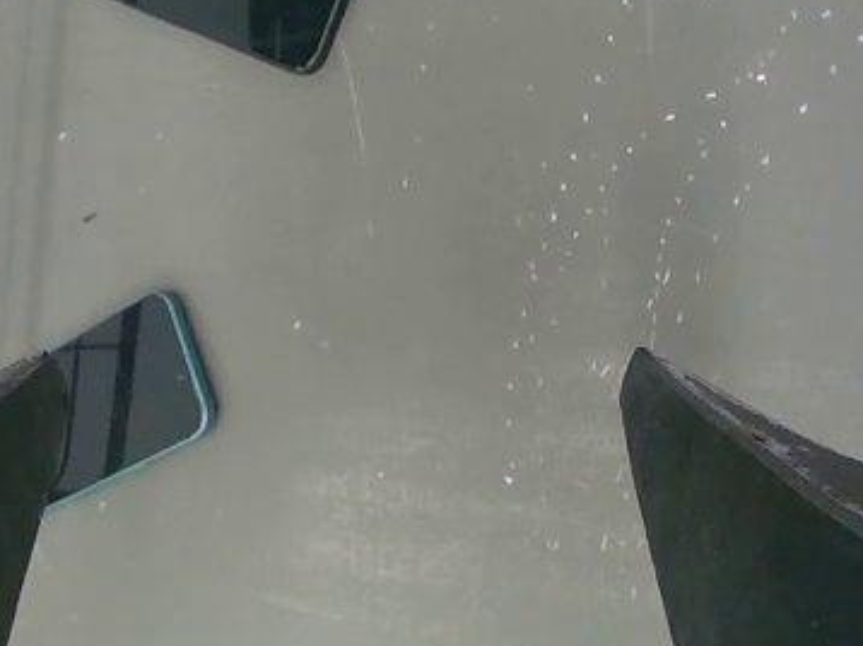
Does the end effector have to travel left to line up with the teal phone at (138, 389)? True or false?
true

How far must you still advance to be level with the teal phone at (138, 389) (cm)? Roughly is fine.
I'd say 15 centimeters.

